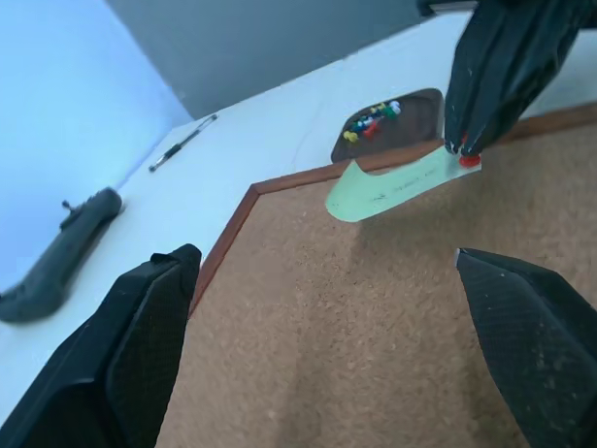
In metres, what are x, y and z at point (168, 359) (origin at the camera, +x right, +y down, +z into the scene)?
(-0.028, 0.029, 0.080)

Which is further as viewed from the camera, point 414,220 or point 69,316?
point 69,316

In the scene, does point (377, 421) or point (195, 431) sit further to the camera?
point (195, 431)

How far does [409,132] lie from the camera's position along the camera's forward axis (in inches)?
11.47

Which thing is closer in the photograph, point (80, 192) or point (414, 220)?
point (414, 220)

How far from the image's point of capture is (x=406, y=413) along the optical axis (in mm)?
143

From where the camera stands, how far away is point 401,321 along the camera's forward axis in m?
0.173

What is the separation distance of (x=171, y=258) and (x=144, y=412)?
0.117ft

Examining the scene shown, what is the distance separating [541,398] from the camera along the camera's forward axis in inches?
2.68

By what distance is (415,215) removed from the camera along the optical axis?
0.718 feet

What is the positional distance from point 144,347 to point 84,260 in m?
0.477

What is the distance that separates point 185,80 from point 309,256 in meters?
0.669

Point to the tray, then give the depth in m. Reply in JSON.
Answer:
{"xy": [393, 130], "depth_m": 0.305}

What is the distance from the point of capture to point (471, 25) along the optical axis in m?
0.147

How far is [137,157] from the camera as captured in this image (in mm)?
717

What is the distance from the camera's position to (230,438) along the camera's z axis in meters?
0.173

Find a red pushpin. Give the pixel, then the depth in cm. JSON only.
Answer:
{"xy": [471, 161], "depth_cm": 14.0}

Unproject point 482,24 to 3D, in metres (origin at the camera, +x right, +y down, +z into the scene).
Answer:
(0.069, -0.075, 0.143)

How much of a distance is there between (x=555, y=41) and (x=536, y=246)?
84 millimetres
